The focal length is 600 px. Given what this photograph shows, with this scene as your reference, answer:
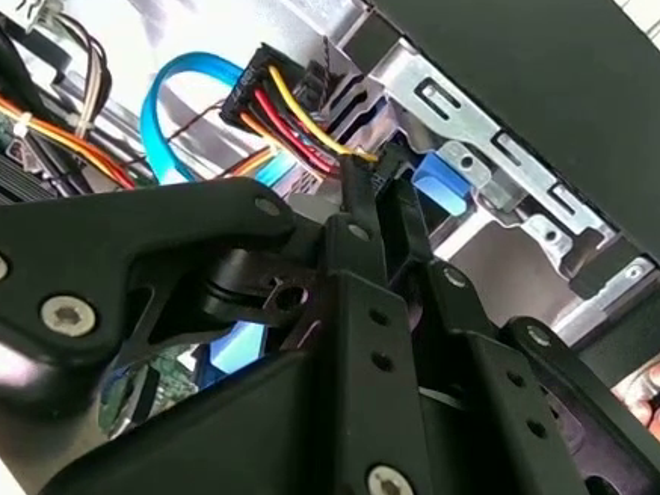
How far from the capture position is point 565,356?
0.389 ft

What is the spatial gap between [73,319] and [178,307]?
0.04 metres

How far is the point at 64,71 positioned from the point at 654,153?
0.28 meters

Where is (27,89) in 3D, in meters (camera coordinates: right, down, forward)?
(-0.114, -0.059, 0.221)

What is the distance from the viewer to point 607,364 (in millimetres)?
180

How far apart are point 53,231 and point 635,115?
0.13 metres

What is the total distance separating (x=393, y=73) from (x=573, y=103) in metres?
0.04

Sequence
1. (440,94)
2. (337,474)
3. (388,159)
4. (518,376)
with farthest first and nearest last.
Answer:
(388,159) → (440,94) → (518,376) → (337,474)

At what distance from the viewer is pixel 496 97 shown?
142mm

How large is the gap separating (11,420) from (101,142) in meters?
0.28

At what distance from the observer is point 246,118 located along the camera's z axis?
0.18 meters

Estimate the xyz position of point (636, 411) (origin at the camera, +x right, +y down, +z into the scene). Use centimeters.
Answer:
(20.3, 10.9, 39.6)

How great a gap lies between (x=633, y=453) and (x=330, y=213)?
2.92 inches

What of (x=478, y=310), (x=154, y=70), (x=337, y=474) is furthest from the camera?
(x=154, y=70)

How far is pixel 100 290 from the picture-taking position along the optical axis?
7.5 cm

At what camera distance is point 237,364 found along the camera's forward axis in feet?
0.66

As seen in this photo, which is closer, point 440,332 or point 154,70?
point 440,332

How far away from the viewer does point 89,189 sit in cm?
26.2

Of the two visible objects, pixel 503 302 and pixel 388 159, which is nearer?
pixel 388 159

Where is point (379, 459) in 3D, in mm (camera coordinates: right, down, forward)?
(6, 24, 67)

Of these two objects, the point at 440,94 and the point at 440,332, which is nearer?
the point at 440,332

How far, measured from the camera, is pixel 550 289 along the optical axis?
21.2cm

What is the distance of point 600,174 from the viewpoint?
0.15 meters
